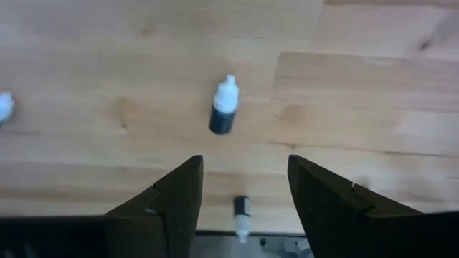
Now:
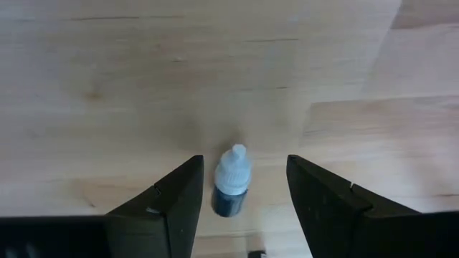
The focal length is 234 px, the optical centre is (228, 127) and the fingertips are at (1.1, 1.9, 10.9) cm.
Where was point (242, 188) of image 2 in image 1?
[232, 106]
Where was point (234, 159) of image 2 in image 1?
[226, 83]
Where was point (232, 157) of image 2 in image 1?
[225, 82]
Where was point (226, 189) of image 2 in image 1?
[220, 107]
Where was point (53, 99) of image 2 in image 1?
[121, 32]
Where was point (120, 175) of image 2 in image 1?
[149, 99]
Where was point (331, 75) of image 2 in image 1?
[290, 31]
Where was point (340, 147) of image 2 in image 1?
[300, 92]
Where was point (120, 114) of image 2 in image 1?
[159, 47]
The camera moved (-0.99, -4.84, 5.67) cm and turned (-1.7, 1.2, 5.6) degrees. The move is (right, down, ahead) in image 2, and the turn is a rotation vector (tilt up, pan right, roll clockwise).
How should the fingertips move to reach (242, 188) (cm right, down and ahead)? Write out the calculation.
Match in image 1: (232, 106)
Lens distortion: small
Corrected for the turn = (232, 106) rotated by (1.7, -1.2, -5.6) degrees = (225, 99)
Disparity in y = 99 - 188 = -89 px
Pixels from centre = 99 - 127 = -28 px
Depth = (focal length · move down - pixels from centre · move ahead) / disparity = (234 · (-4.84) - (-28) · 5.67) / (-89) = (-1132.56 - (-158.76)) / (-89) = -973.8 / (-89) = 10.9 cm
Right of the camera = (x - centre x) · depth / focal length = (242 - 228) · 10.9 / 234 = 0.7 cm
Down from the camera = (y - centre y) · depth / focal length = (188 - 127) · 10.9 / 234 = 2.8 cm
From the fingertips = (right, down, depth) - fingertips = (0.7, 2.8, 10.9) - (1.1, 1.9, 10.9) = (-0.4, 0.9, 0.0) cm
Would the fingertips close on that exact spot? yes
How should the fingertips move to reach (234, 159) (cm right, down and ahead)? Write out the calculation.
Match in image 1: (226, 83)
Lens distortion: small
Corrected for the turn = (226, 83) rotated by (1.7, -1.2, -5.6) degrees = (216, 76)
Disparity in y = 76 - 159 = -83 px
Pixels from centre = 76 - 127 = -51 px
Depth = (focal length · move down - pixels from centre · move ahead) / disparity = (234 · (-4.84) - (-51) · 5.67) / (-83) = (-1132.56 - (-289.17)) / (-83) = -843.39 / (-83) = 10.2 cm
Right of the camera = (x - centre x) · depth / focal length = (234 - 228) · 10.2 / 234 = 0.3 cm
Down from the camera = (y - centre y) · depth / focal length = (159 - 127) · 10.2 / 234 = 1.4 cm
From the fingertips = (right, down, depth) - fingertips = (0.3, 1.4, 10.2) - (1.1, 1.9, 10.9) = (-0.8, -0.5, -0.7) cm
Would the fingertips close on that exact spot? yes
